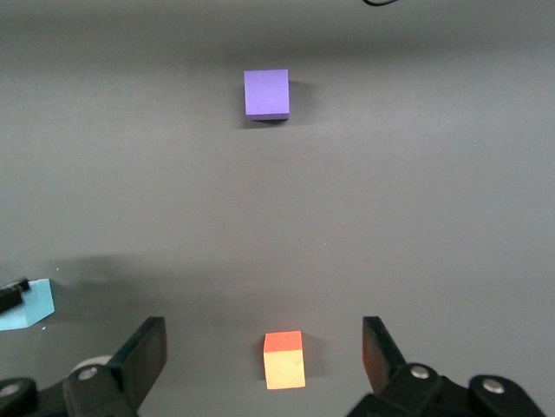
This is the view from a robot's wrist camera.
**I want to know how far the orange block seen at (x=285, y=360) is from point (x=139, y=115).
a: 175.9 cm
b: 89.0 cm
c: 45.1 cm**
c

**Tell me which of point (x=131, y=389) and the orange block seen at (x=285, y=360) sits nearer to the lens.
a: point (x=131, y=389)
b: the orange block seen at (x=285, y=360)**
a

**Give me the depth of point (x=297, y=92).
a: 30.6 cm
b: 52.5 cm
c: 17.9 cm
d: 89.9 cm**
b

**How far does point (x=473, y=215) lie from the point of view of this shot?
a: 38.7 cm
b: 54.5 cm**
b

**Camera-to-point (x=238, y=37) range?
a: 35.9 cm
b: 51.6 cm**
b

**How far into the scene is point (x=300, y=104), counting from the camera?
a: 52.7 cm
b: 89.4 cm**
a

